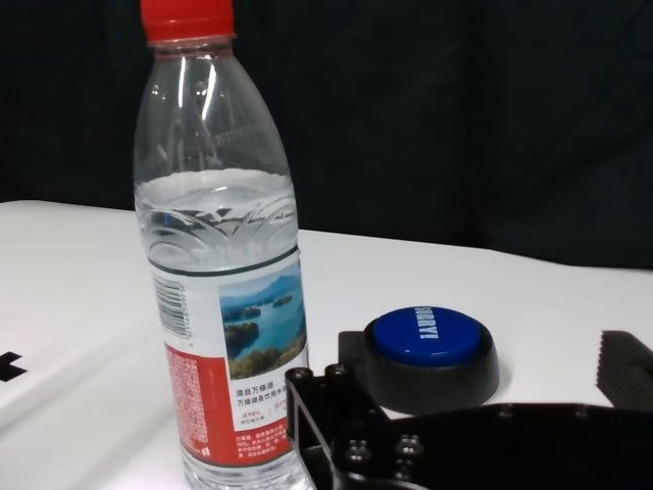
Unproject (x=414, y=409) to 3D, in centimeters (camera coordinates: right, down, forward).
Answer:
(4.4, 8.8, 34.9)

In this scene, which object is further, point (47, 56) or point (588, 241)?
point (47, 56)

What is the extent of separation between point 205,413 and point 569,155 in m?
0.395

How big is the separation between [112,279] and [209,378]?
1.166 ft

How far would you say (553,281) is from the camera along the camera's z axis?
52.0 centimetres

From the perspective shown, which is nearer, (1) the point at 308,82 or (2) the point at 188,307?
(2) the point at 188,307

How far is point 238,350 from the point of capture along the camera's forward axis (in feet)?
0.795

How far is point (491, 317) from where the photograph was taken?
1.515 ft

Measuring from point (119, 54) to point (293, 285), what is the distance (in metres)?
0.510

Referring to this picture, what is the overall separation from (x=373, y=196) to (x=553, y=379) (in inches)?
11.66

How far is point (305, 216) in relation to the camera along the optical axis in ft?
2.190

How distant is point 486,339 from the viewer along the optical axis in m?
0.371

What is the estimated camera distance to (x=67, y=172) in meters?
0.756

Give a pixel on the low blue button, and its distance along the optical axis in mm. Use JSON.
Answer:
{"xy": [428, 351], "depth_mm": 347}

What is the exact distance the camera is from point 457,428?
0.364ft

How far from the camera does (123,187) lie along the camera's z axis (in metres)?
0.736

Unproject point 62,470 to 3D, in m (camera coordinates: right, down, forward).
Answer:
(-0.141, 0.112, 0.321)

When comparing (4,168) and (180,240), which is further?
(4,168)

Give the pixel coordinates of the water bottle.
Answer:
[220,256]
